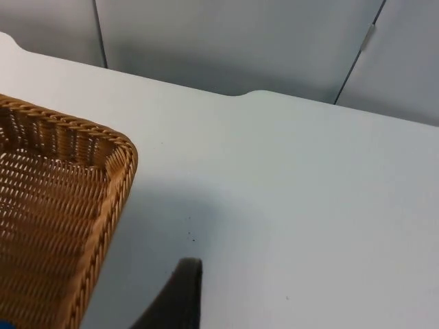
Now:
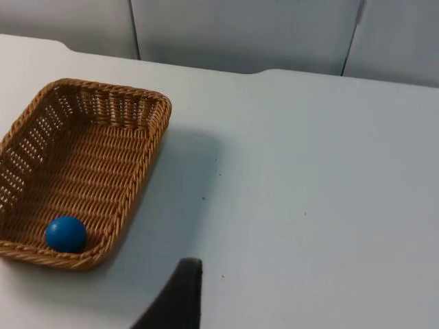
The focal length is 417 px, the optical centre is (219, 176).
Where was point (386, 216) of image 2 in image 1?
[374, 302]
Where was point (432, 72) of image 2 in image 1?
[435, 108]
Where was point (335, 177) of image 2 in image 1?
[322, 247]
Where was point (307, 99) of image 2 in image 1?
[296, 136]
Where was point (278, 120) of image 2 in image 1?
[262, 165]
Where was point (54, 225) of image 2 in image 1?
out of view
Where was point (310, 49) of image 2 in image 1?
[303, 71]
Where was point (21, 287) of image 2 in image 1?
out of view
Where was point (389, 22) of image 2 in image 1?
[397, 55]
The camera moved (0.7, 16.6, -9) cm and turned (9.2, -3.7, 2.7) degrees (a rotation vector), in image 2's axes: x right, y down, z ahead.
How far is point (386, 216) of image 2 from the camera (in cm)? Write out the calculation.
Same point in image 1: (374, 302)
Lens distortion: small
With the camera's turn undone = (374, 302) rotated by (-9.2, 3.7, -2.7) degrees = (425, 375)
Shift in y = 375 - 216 = 159 px
Pixels from centre = 375 - 176 = 199 px
Depth = (focal length · move down - pixels from centre · move ahead) / shift = (417 · 16.6 - 199 · (-9)) / 159 = (6922.2 - (-1791)) / 159 = 8713.2 / 159 = 54.8 cm
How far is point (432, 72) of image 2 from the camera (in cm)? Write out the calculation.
Same point in image 1: (435, 108)
Lens distortion: small
With the camera's turn undone = (435, 108) rotated by (-9.2, 3.7, -2.7) degrees = (465, 163)
Shift in y = 163 - 72 = 91 px
Pixels from centre = 163 - 176 = -13 px
Depth = (focal length · move down - pixels from centre · move ahead) / shift = (417 · 16.6 - (-13) · (-9)) / 91 = (6922.2 - 117) / 91 = 6805.2 / 91 = 74.8 cm
